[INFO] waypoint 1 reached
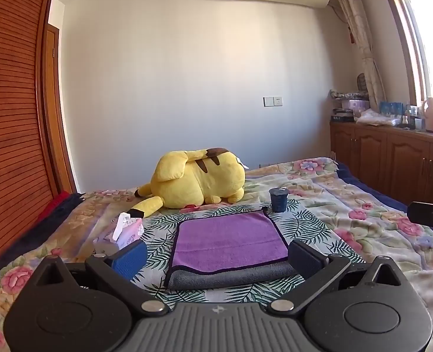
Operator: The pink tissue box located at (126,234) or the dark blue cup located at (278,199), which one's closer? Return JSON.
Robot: {"value": "pink tissue box"}
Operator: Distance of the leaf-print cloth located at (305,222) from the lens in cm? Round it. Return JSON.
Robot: {"value_cm": 59}
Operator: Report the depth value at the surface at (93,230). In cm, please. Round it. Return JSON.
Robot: {"value_cm": 67}
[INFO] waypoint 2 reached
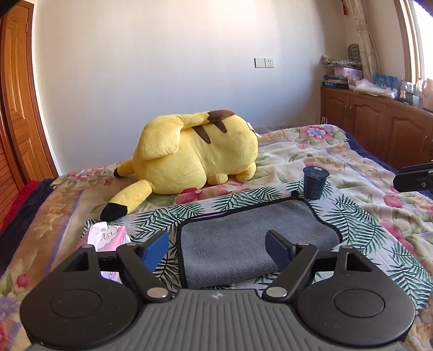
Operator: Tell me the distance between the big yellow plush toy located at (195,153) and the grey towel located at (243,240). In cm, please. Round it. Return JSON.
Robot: {"value_cm": 29}
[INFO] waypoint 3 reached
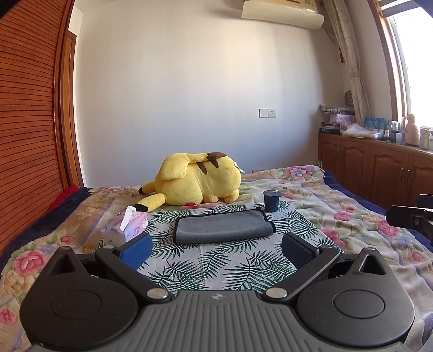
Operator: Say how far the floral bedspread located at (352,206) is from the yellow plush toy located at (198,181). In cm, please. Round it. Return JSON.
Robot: {"value_cm": 67}
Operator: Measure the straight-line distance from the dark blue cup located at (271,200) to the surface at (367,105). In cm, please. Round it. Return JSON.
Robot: {"value_cm": 161}
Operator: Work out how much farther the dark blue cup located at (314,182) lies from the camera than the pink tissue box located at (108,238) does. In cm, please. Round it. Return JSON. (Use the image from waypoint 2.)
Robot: {"value_cm": 12}
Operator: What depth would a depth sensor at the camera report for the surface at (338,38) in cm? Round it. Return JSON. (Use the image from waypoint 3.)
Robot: {"value_cm": 133}
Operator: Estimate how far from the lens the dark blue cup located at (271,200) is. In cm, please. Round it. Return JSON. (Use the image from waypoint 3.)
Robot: {"value_cm": 68}
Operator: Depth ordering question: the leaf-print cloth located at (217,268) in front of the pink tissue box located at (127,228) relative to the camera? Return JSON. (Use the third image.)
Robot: {"value": true}
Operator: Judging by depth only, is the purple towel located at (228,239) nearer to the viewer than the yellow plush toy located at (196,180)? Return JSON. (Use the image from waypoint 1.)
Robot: {"value": true}
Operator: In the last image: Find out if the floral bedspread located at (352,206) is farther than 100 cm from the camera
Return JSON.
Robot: {"value": false}
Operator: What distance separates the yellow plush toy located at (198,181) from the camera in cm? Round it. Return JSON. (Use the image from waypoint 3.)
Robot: {"value_cm": 85}
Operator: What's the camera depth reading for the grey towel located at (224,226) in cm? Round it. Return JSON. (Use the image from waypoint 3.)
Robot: {"value_cm": 59}
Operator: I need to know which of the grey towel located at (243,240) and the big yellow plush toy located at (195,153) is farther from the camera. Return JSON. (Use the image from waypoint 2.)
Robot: {"value": "big yellow plush toy"}
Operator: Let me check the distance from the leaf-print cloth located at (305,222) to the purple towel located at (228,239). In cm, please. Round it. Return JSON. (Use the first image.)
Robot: {"value_cm": 23}
